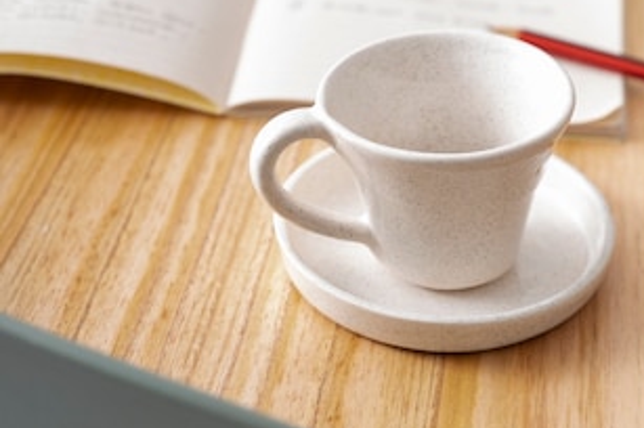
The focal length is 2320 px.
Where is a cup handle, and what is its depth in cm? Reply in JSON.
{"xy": [277, 189], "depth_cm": 78.0}
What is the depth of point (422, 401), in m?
0.758
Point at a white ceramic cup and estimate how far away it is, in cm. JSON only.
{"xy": [431, 150], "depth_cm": 80.7}
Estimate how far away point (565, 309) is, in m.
0.784
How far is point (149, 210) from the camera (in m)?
0.861
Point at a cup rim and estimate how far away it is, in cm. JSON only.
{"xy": [464, 154], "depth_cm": 77.5}
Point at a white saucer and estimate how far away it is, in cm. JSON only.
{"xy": [452, 313], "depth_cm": 78.2}
